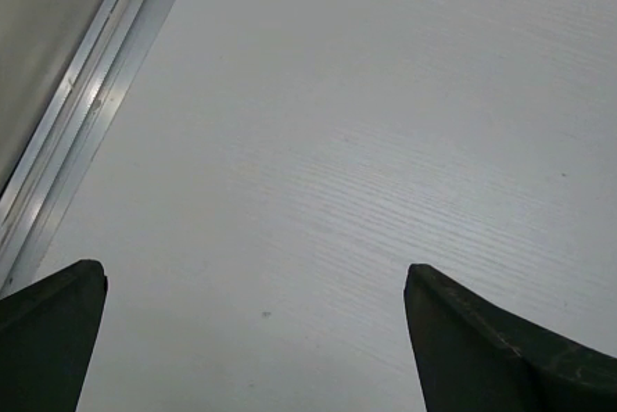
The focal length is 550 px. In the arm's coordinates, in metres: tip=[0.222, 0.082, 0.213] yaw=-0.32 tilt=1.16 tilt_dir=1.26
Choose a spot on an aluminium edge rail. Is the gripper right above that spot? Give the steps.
Aluminium edge rail: at (74, 153)
Spot straight below the gripper: (271, 327)
Gap right in the image: about -0.141 m
Gap up in the image: about 0.120 m
Image right, in the arm's axes = (cos(yaw), sin(yaw)) = (cos(-0.32), sin(-0.32)) = (0.949, -0.315)
Image up, in the arm's axes = (-sin(yaw), cos(yaw)) = (0.315, 0.949)
Move = gap right * image right + gap up * image up = -0.141 * (0.949, -0.315) + 0.120 * (0.315, 0.949) = (-0.096, 0.158) m
Target = tip + move = (0.222, 0.082) + (-0.096, 0.158) = (0.126, 0.240) m
Length of the move = sqrt((-0.096)^2 + 0.158^2) = 0.185 m
Lined up (within 0.02 m)? 0.185 >= 0.02, so no
